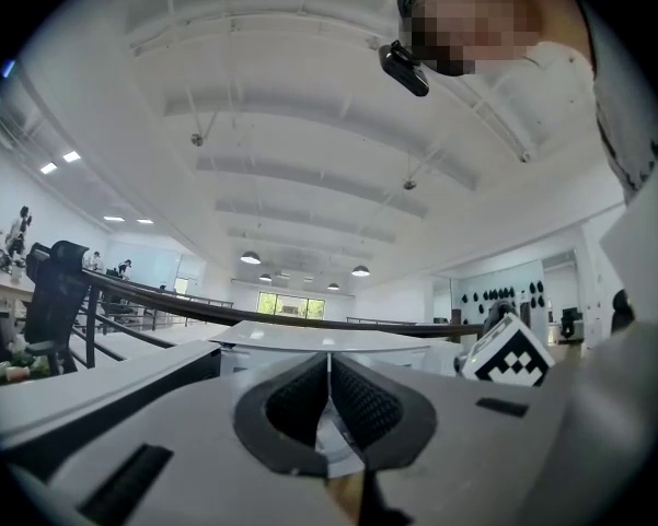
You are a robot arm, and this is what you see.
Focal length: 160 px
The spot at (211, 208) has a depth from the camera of 4.21 m.
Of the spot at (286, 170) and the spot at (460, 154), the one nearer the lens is the spot at (460, 154).
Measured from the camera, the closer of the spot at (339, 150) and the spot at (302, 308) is the spot at (339, 150).
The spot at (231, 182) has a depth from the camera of 3.40 m.
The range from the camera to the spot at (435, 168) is 2.63 m.
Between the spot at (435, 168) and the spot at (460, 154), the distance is 0.55 m.
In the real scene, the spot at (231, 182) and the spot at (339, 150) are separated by 2.63 m, point to point.
